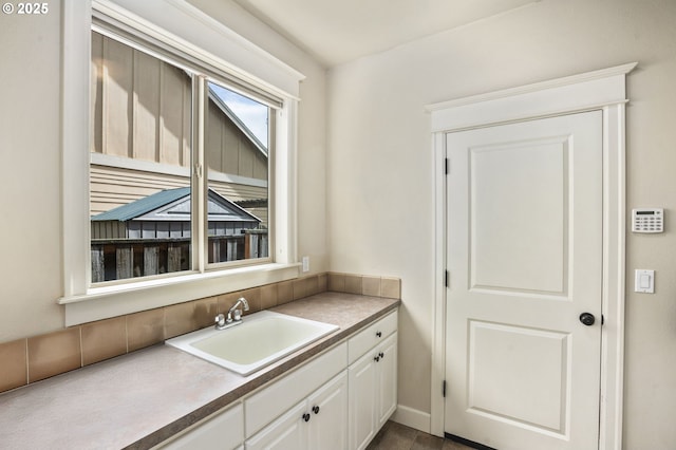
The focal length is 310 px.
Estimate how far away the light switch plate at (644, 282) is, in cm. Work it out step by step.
Opposite edges: (644, 269), (644, 293)
Real size: about 12.1 cm
Size in pixels = 293 - 269 = 24 px
Depth = focal length * real size / size in pixels = 310 * 12.1 / 24 = 156.3 cm
